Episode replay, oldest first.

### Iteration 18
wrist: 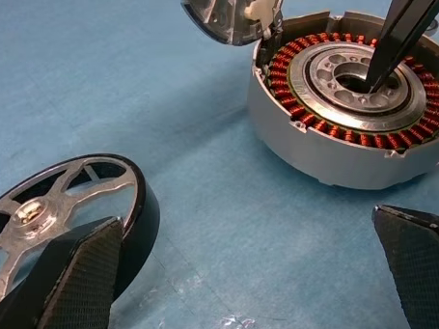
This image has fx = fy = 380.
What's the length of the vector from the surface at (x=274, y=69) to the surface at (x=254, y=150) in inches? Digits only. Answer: 1.6
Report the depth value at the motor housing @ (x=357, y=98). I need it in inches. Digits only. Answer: 6.6
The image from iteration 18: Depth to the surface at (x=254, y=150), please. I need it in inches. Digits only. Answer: 7.5

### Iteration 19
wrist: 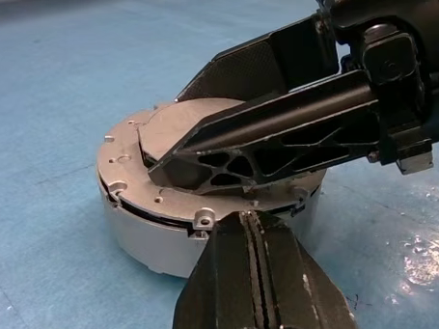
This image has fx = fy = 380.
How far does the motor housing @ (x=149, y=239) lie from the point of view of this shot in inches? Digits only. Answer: 4.9
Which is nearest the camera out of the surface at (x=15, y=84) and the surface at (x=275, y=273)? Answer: surface at (x=275, y=273)
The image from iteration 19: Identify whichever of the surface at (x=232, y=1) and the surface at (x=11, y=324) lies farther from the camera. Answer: surface at (x=232, y=1)
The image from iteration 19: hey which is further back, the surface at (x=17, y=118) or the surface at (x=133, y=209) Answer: surface at (x=17, y=118)

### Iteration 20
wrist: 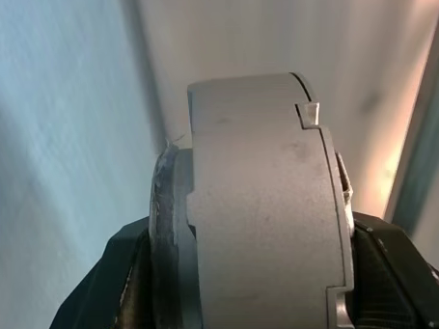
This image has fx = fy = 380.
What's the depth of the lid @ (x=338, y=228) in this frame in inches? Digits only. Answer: 2.9
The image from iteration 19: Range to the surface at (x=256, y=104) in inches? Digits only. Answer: 4.1
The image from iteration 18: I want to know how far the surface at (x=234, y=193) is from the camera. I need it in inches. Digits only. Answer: 6.9
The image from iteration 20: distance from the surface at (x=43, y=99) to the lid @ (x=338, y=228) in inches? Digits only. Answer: 7.0
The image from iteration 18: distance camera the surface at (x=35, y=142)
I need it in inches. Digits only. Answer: 8.0
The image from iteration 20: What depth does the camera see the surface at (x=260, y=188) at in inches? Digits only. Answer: 3.0
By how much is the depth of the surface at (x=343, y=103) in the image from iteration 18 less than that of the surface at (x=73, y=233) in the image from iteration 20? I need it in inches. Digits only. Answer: 2.2
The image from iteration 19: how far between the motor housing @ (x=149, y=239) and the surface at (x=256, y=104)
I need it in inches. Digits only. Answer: 2.2
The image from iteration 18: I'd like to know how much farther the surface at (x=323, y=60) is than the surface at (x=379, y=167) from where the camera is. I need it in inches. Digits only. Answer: 1.1
